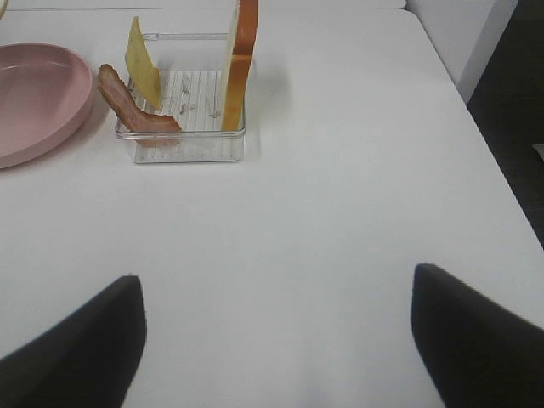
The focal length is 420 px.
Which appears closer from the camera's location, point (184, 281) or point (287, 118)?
point (184, 281)

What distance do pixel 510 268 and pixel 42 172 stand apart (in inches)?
18.82

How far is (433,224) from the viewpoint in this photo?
42.6 cm

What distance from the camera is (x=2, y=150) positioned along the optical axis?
1.540ft

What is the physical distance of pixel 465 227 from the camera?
426 mm

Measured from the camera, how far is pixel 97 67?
1.895ft

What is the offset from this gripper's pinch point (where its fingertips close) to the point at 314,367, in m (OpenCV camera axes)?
(0.033, 0.109, 0.215)

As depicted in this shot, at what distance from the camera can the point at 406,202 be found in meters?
0.44

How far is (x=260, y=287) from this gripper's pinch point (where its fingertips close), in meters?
0.26

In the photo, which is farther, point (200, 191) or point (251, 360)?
point (200, 191)

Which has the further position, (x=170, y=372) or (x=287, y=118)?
(x=287, y=118)

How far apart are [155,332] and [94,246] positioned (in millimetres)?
107

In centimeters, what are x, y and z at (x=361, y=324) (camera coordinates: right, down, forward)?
(7.5, 11.4, 35.9)

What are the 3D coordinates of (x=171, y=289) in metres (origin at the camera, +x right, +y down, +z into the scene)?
(-0.089, 0.089, 0.375)

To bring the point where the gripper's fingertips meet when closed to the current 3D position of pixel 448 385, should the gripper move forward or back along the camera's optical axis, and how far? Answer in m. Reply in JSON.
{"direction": "back", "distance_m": 0.019}

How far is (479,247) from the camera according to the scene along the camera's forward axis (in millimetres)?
411

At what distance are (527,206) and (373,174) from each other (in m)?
1.22

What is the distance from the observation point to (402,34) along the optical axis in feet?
2.13

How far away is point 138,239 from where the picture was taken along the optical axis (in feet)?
1.34

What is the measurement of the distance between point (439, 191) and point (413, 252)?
0.285ft

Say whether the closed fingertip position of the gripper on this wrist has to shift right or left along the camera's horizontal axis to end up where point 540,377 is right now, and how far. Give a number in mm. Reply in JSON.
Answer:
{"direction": "right", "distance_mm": 42}

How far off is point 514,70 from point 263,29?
1698 millimetres

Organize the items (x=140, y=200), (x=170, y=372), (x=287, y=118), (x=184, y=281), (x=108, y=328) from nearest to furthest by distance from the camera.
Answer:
(x=108, y=328) < (x=170, y=372) < (x=184, y=281) < (x=140, y=200) < (x=287, y=118)

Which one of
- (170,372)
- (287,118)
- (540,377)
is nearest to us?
(540,377)

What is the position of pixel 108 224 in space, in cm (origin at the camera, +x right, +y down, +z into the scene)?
(-16.0, 3.5, 41.7)

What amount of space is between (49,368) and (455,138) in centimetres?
51.2

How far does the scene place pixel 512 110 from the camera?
5.708 ft
